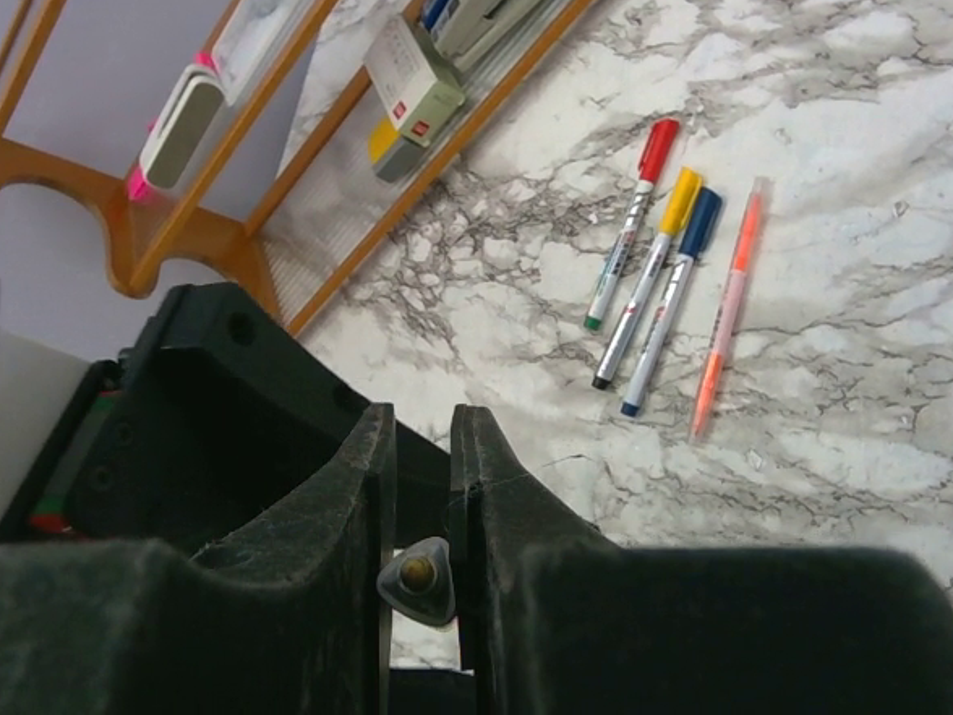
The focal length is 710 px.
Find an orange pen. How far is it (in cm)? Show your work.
Location: (728, 302)
Opposite edges: (697, 438), (764, 179)
Apparent size = √((764 − 697)² + (438 − 179)²) = 268 px
Actual size ≈ 15.1 cm
Depth = focal length × actual size ÷ apparent size = 710 × 15.1 ÷ 268 = 40.0 cm
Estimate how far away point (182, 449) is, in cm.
15.9
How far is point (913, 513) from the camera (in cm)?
31.5
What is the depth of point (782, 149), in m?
0.40
